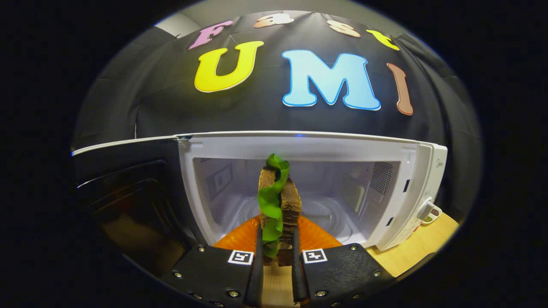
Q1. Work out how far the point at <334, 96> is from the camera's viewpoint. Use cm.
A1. 38.6

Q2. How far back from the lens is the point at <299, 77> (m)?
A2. 0.391

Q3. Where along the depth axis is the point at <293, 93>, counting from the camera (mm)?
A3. 404

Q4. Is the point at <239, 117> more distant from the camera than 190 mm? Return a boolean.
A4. True

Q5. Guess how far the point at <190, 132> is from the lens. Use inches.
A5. 18.8

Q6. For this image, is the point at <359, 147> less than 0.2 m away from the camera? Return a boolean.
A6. True

